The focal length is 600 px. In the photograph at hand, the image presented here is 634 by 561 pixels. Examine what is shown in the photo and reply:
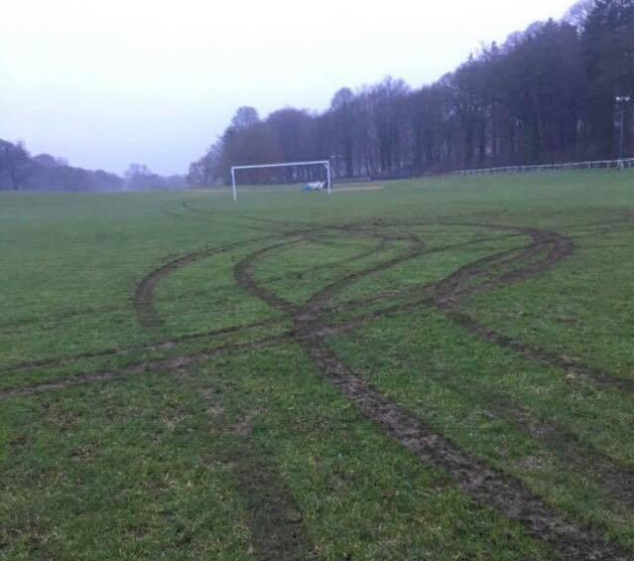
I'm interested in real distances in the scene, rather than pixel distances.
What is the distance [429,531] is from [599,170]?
6535cm

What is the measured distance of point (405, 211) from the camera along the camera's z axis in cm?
3092

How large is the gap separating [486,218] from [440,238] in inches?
225

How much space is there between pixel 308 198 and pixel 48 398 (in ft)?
149

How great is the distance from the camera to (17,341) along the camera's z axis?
10.4m

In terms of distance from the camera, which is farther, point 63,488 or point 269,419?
point 269,419

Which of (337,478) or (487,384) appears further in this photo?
(487,384)

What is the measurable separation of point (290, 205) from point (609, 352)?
35853 mm

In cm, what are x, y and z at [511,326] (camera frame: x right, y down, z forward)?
(319, 75, 977)

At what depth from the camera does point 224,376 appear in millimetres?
8273

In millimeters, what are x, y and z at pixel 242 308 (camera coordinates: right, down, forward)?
(-1513, 565, 12102)

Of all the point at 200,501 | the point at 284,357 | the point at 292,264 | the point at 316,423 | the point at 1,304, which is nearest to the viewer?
the point at 200,501

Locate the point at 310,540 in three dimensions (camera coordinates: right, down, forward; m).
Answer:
(-0.05, 2.03, 4.66)

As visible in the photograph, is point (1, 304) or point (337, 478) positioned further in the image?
point (1, 304)

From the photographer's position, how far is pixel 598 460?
558 centimetres

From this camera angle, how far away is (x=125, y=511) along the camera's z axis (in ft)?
16.8

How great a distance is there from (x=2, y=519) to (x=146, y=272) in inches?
478

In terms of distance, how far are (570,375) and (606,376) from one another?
435 mm

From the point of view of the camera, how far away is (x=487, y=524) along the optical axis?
15.5 ft

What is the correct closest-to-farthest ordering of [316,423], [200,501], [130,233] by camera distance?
[200,501] < [316,423] < [130,233]

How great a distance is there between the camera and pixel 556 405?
6.75 m

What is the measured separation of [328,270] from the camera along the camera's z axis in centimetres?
1562

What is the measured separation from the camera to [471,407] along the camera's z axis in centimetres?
682
